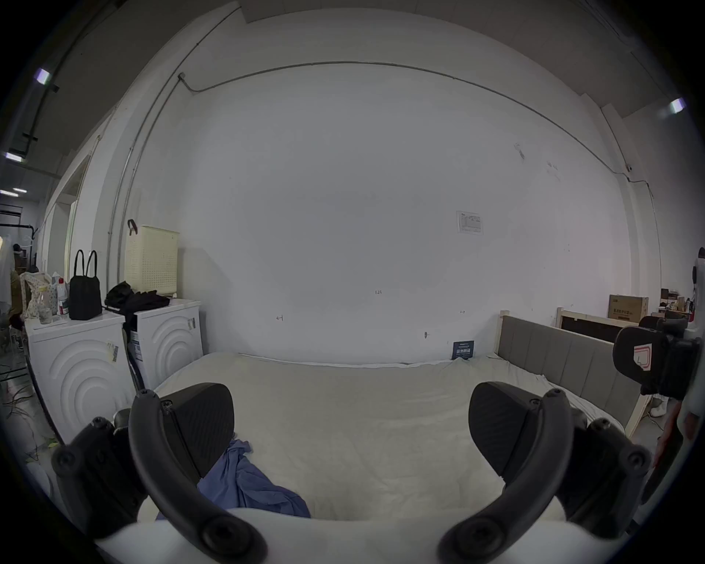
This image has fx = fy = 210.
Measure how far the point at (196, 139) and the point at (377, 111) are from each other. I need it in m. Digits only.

1.7

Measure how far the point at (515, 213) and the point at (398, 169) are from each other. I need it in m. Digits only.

1.1

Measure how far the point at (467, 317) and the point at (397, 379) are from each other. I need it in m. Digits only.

0.7

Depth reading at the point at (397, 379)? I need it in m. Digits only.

1.0

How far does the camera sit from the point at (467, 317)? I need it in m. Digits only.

1.3

